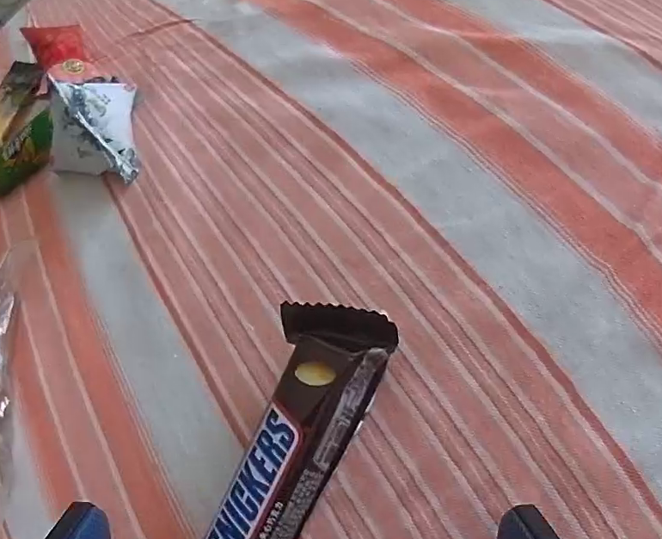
What's the range from the camera to the spot at pixel (186, 336)? Answer in cm. Number only. -> 15.7
depth from camera for the spot at pixel (156, 250)
Answer in cm. Number only. -> 17.8
Which is at a greater distance from the camera, the spot at pixel (423, 234) or the spot at pixel (643, 255)? -> spot at pixel (423, 234)
Find the distance between the spot at pixel (186, 336) and the spot at pixel (423, 234). Answer in cm. Number only. -> 7.7
